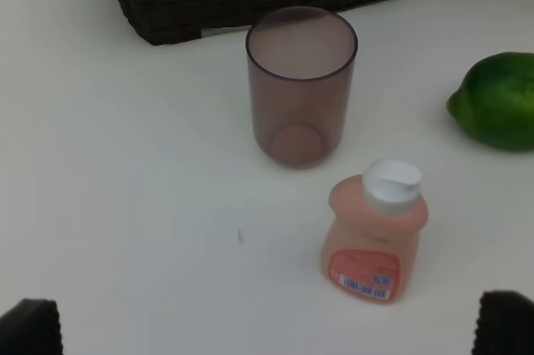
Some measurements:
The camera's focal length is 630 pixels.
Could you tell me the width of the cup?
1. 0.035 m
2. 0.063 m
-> 2.
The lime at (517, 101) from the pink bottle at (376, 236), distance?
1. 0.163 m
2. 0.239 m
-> 1.
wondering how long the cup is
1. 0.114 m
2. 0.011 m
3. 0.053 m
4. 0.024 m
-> 1.
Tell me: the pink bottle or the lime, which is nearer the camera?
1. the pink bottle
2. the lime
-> 1.
